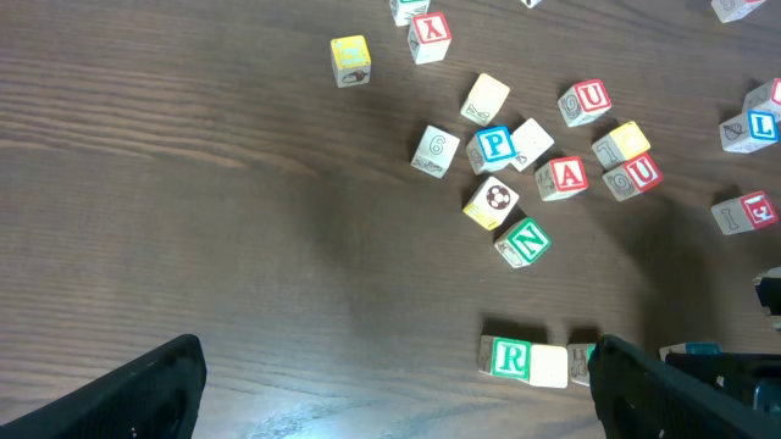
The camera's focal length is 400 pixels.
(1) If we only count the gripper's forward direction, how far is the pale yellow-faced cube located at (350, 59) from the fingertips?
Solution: about 29.5cm
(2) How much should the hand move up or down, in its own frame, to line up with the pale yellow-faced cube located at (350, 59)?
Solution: up: 4.7cm
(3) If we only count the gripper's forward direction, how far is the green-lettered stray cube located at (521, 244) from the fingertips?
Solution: about 20.9cm
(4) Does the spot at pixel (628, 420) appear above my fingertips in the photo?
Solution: nope
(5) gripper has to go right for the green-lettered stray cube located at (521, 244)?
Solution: yep
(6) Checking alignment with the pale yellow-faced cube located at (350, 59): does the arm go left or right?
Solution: left
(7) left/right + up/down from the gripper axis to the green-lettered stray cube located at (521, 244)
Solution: right: 10.4cm, down: 8.7cm
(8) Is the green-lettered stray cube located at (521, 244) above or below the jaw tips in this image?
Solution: above
